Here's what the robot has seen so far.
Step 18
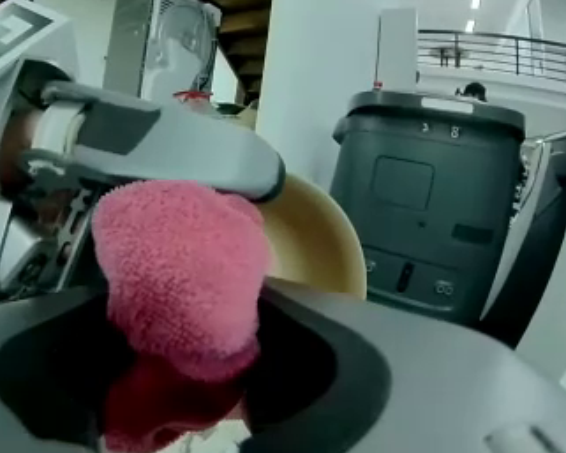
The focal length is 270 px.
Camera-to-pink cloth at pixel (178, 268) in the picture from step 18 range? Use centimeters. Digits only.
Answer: 7.5
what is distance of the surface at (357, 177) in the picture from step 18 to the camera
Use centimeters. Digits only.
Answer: 80.6
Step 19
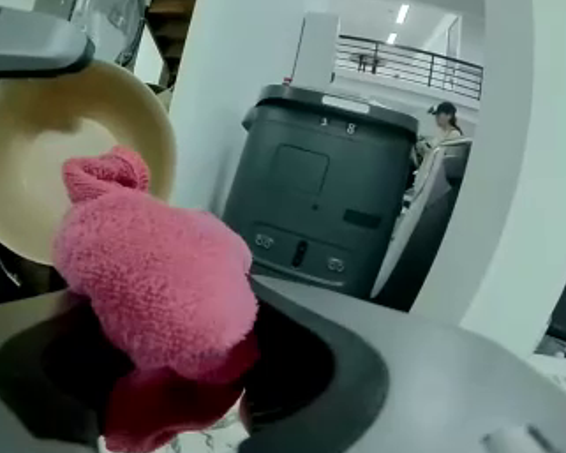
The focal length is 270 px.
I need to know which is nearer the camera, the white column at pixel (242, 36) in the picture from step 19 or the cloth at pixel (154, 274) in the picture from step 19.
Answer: cloth
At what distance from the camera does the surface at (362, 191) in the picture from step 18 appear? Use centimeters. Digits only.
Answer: 80.0
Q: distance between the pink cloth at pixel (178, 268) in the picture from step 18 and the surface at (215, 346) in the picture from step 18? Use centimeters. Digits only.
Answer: 2.6
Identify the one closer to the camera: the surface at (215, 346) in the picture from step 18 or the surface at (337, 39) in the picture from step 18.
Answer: surface at (215, 346) in the picture from step 18
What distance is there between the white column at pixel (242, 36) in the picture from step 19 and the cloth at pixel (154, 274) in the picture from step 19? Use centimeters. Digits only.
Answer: 106.7
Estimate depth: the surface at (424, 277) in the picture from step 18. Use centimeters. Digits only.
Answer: 77.6
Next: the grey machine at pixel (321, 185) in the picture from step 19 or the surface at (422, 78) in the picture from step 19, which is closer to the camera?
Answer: grey machine at pixel (321, 185) in the picture from step 19
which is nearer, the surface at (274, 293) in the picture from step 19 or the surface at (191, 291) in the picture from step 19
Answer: surface at (191, 291) in the picture from step 19
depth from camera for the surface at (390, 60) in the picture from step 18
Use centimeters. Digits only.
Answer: 161.1
